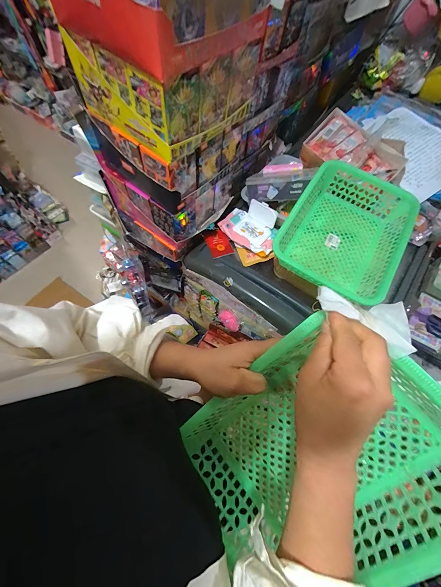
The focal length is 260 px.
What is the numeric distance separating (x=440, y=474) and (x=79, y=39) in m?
0.705

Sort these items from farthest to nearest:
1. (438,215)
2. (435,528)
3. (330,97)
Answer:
(330,97), (438,215), (435,528)

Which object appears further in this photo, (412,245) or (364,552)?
(412,245)

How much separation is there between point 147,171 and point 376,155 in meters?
0.596

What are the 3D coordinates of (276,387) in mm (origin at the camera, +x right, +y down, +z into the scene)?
(76, 129, 349)

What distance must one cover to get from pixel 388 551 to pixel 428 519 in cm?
5.1

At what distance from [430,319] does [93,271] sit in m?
1.829

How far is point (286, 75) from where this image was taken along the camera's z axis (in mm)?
605

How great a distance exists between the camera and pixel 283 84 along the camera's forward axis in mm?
609

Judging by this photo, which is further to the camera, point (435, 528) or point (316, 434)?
point (435, 528)

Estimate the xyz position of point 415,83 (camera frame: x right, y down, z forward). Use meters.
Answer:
(0.779, -0.842, 1.023)

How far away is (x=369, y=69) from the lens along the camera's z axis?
3.412 feet

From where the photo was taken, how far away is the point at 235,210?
0.728 meters

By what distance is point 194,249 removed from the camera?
0.701 meters

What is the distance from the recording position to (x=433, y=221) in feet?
2.431

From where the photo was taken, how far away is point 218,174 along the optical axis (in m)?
0.574

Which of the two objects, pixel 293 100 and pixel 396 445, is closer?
pixel 396 445

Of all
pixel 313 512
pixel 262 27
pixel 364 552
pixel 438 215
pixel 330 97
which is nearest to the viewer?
pixel 313 512

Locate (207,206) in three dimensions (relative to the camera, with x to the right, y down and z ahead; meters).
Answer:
(-0.033, -0.223, 0.650)

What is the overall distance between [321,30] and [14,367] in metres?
0.940

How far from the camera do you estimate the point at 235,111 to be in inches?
18.69

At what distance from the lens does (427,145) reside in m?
0.740

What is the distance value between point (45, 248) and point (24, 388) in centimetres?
167.4
